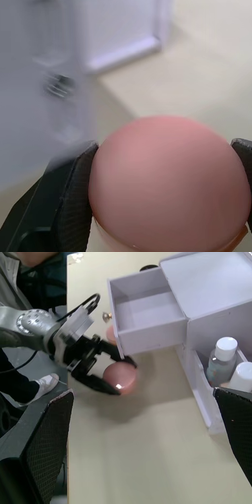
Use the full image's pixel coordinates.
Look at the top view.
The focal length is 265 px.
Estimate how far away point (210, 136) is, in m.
0.088
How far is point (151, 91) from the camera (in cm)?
18.2
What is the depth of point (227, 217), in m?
0.072
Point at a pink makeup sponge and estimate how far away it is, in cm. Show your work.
Pixel: (171, 192)
Edges: (96, 224), (244, 167)
Size in pixels = √((244 − 96)² + (224 − 167)²) = 159 px
True size ≈ 4.8 cm
Depth = focal length × true size / size in pixels = 265 × 4.8 / 159 = 8.0 cm
